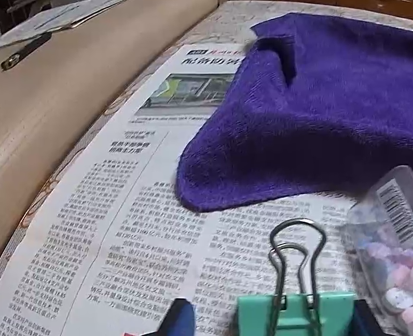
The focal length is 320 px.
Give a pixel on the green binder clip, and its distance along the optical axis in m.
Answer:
(294, 327), 0.097 m

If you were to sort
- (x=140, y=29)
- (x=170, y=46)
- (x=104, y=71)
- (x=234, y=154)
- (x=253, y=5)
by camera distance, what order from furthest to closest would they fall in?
(x=253, y=5), (x=170, y=46), (x=140, y=29), (x=104, y=71), (x=234, y=154)

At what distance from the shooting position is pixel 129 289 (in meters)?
0.13

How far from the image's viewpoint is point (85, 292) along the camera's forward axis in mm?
134

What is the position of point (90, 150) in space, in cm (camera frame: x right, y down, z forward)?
(-8.4, -1.5, 21.9)

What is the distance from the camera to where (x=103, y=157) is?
0.683ft

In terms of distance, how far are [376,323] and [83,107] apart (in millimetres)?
238

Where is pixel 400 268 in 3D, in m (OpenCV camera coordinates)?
(0.069, 0.034, 0.095)

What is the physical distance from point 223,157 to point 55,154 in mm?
128

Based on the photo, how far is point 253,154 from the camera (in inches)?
6.10

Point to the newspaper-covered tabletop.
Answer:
(78, 228)

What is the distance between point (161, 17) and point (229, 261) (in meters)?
0.31

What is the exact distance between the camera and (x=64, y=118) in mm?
220

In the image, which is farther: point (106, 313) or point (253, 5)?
point (253, 5)

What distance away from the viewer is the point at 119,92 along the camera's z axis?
27.8 centimetres

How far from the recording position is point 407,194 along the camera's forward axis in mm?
106

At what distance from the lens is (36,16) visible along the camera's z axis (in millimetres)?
531

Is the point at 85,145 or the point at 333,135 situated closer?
the point at 333,135

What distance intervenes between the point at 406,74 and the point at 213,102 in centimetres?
17.7
